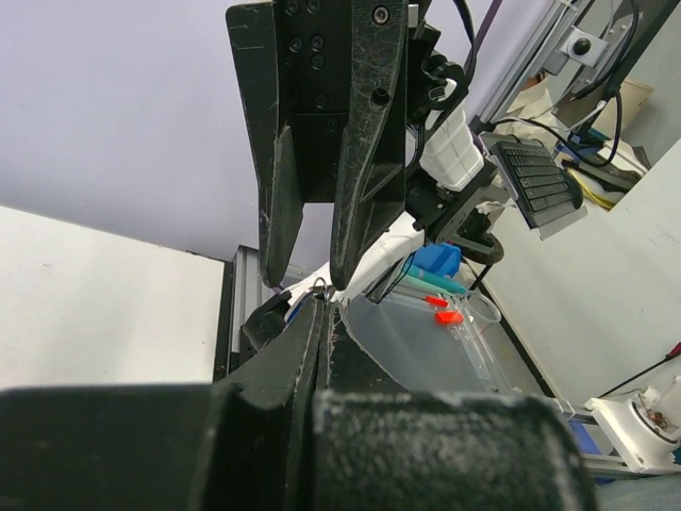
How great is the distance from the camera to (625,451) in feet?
2.584

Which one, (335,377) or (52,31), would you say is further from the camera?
(52,31)

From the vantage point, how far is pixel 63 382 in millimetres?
480

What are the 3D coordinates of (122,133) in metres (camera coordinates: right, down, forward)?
(-0.337, -0.198, 0.649)

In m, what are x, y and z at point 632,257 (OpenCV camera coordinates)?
(1.509, -0.017, 2.122)

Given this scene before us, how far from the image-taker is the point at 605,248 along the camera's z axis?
7.399ft

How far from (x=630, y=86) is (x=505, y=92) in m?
2.463

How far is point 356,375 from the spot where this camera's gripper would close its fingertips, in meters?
0.069

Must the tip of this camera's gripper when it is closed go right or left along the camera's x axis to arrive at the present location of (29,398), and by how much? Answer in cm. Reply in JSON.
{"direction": "left", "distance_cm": 2.0}

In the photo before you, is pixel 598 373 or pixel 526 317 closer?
pixel 598 373

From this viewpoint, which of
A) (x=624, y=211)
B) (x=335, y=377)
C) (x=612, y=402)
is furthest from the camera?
(x=624, y=211)

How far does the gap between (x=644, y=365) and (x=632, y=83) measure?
65.56 inches

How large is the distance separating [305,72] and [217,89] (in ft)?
1.656

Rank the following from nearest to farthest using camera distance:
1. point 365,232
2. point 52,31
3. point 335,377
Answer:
1. point 335,377
2. point 365,232
3. point 52,31

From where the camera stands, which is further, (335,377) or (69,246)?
(69,246)

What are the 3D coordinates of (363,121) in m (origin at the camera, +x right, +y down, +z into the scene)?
(0.010, -0.058, 0.174)

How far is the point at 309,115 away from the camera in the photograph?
20.0 centimetres

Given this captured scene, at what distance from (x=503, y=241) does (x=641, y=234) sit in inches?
34.91

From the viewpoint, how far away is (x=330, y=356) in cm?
9.3

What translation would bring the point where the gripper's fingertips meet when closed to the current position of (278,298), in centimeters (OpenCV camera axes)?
(-7.0, 3.1, 37.5)

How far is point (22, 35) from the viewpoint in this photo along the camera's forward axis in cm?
55.5

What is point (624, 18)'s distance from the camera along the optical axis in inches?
22.47

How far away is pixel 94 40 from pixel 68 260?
31.2 centimetres

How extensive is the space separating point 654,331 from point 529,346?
712 millimetres

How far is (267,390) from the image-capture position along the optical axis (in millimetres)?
73

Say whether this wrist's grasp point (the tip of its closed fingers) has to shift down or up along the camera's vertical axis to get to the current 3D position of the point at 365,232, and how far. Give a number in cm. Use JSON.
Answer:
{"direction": "up", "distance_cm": 3.0}

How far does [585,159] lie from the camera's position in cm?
250.4
